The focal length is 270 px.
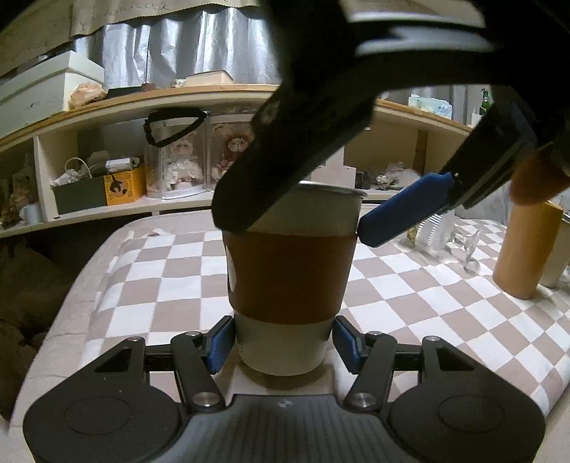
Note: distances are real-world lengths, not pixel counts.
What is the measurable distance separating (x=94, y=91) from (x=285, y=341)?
0.733 meters

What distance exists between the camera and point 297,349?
0.129 metres

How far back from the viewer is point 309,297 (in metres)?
0.118

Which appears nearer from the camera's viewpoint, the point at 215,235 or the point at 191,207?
the point at 215,235

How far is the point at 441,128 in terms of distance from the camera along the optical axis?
709mm

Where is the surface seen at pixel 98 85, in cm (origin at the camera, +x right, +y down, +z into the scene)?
(-47.3, -44.2, 43.7)

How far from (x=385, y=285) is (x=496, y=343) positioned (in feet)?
0.417

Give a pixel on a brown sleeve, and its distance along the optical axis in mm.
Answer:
(289, 274), 112 mm

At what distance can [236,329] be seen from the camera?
0.455 ft

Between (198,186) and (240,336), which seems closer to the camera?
(240,336)

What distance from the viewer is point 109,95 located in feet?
1.506

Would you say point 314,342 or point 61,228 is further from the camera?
point 61,228

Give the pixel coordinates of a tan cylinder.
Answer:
(527, 249)

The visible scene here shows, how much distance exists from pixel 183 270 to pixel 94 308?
0.434 feet

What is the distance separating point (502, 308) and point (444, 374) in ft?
0.769

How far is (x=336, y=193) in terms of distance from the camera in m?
0.102

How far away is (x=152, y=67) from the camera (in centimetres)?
68.6

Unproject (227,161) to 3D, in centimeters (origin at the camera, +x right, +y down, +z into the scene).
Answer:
(-16.0, -27.4, 69.8)

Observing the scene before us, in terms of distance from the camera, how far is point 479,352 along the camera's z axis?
162 mm
